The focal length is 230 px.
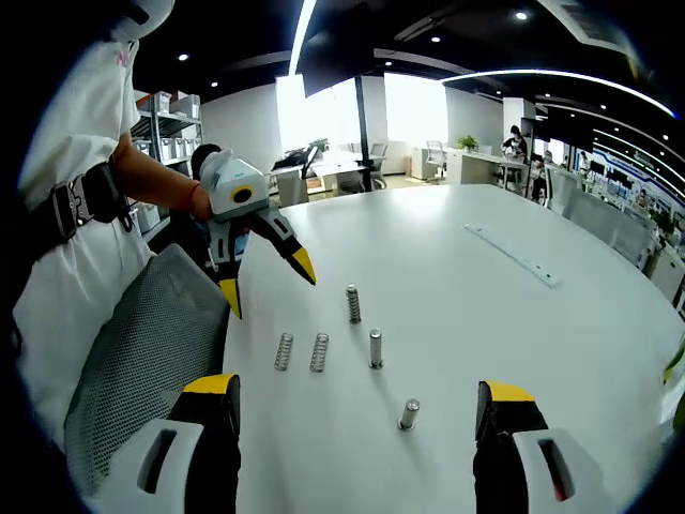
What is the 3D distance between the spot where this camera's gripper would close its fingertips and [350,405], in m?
0.11

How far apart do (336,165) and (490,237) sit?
2.718ft

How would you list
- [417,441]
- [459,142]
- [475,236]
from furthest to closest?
[459,142] → [475,236] → [417,441]

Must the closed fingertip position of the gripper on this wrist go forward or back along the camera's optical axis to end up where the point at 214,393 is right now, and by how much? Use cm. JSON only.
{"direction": "back", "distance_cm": 5.4}

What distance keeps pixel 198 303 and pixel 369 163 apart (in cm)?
94.0

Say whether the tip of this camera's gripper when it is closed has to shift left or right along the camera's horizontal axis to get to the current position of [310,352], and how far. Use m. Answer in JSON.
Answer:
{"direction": "left", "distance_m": 0.056}

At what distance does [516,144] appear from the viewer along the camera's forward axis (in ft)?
9.13

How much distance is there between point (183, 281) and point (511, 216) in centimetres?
89.1

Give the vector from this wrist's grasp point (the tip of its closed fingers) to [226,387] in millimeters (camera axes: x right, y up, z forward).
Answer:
(-58, 13, -47)

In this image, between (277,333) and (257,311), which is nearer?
(277,333)

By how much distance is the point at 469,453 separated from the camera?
0.477 feet

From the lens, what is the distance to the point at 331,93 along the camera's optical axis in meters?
3.16

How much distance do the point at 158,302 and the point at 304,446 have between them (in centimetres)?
26.7

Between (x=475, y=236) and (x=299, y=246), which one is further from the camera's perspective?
(x=475, y=236)

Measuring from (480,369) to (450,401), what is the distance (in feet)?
0.19

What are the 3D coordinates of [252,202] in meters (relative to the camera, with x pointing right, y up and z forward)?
(-0.124, 0.089, 0.253)

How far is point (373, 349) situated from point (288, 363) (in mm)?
109

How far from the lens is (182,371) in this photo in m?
0.21

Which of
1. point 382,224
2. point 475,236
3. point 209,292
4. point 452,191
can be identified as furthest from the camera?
point 452,191

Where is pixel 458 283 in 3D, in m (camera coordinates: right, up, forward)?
(0.183, -0.015, 0.362)

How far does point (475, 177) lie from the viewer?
3.30 meters

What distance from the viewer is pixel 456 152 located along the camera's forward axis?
3186 millimetres

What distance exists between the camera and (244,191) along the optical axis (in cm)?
22.6

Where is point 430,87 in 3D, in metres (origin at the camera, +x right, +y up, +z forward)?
(1.669, 3.979, 3.392)

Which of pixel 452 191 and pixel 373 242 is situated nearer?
pixel 373 242

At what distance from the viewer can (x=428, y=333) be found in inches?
11.07

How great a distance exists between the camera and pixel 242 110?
297.0 centimetres
